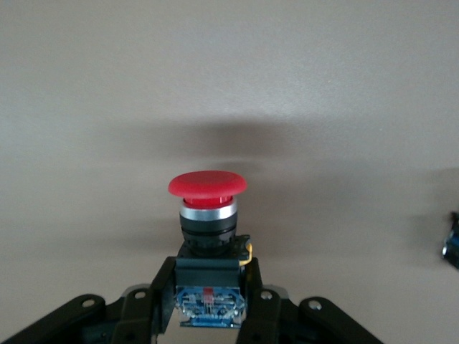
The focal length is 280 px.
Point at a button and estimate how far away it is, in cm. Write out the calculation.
Position in the image: (207, 185)
Endpoints: (168, 189), (244, 189)
Size in pixels = 244 - 168 = 76 px
True size ≈ 3.7 cm
Distance from the camera = focal length * true size / size in pixels = 280 * 3.7 / 76 = 13.6 cm
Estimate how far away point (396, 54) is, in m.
0.199
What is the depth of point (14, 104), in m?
0.225
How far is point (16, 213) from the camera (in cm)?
24.3
